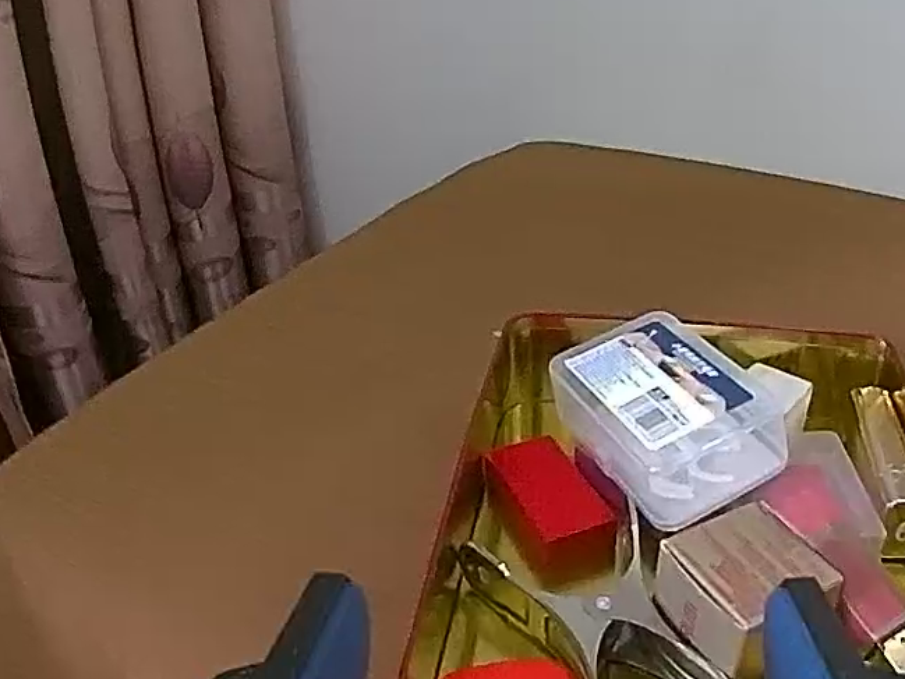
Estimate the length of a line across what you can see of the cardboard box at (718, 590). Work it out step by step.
True size ≈ 5.3 cm
Opposite edges: (672, 628), (793, 531)
Size in the image = √((793 − 672)² + (628 − 531)²) = 155 px
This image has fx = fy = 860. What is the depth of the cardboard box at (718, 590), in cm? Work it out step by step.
Distance = focal length × true size / size in the image = 860 × 5.3 / 155 = 29.4 cm
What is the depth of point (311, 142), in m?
1.033
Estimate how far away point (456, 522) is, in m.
0.313
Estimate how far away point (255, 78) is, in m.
0.920
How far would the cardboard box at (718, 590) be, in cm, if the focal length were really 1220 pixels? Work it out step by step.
Distance = focal length × true size / size in the image = 1220 × 5.3 / 155 = 41.7 cm
